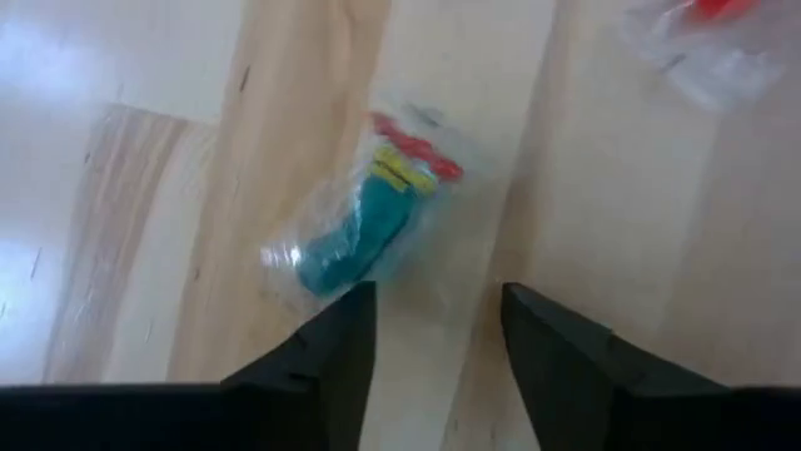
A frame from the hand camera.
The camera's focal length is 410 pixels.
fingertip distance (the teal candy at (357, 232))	2.9 cm
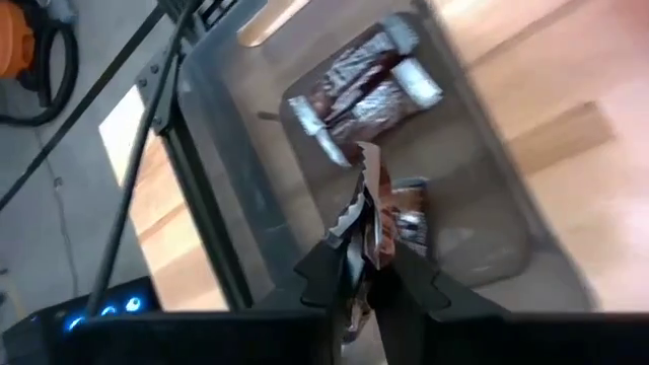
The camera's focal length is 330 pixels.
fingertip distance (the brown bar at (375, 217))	2.7 cm
